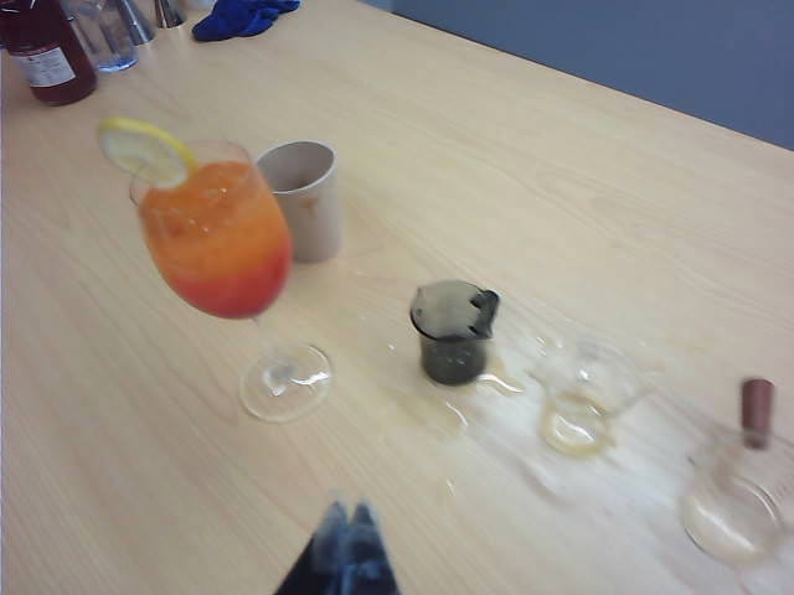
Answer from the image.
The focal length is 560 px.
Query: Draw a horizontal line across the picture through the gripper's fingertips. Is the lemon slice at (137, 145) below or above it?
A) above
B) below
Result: A
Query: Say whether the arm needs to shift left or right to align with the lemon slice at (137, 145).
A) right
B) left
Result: B
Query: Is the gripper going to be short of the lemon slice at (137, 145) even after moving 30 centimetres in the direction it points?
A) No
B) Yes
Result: A
